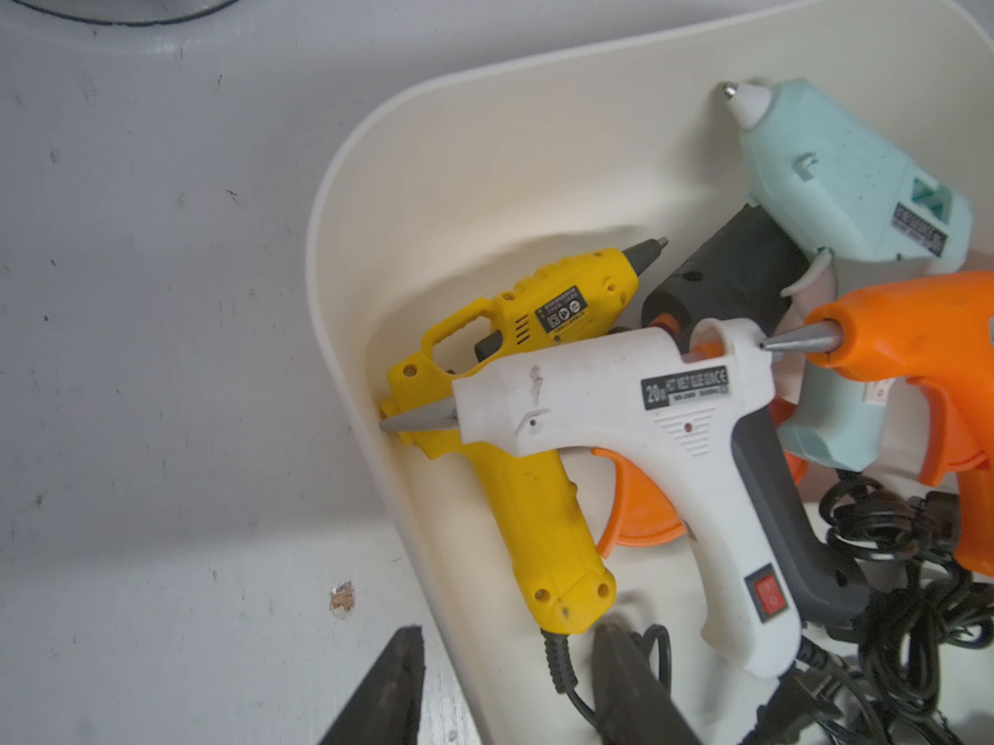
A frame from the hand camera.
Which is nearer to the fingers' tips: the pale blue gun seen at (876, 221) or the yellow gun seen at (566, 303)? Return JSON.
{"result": "yellow gun"}

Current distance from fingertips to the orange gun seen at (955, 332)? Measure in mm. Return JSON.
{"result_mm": 165}

